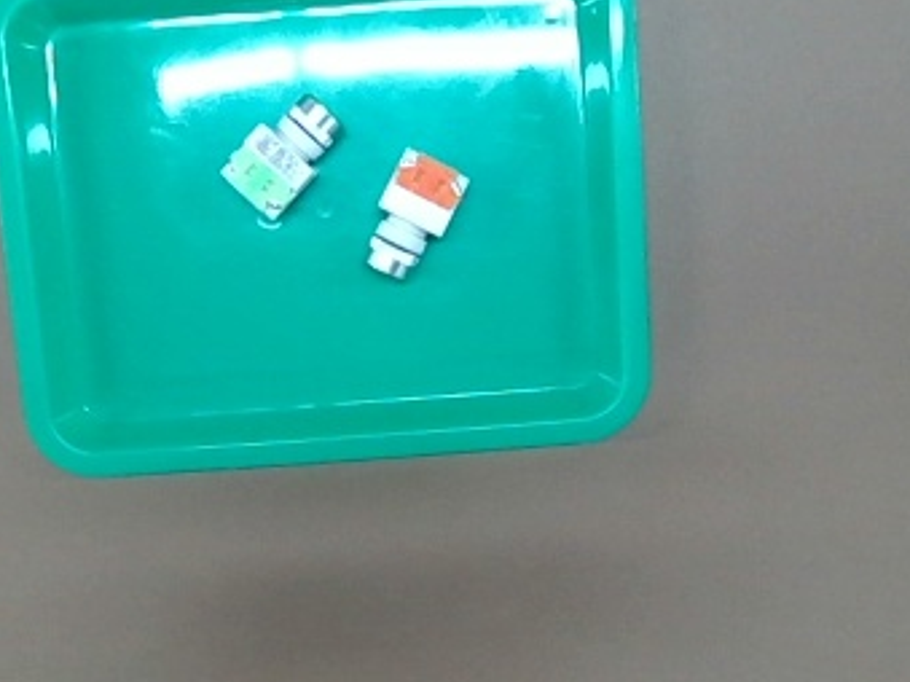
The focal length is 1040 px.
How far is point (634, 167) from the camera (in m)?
0.536
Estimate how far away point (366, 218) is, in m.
0.564
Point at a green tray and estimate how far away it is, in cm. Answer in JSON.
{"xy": [197, 331], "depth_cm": 57.3}
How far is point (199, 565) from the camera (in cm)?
59.0
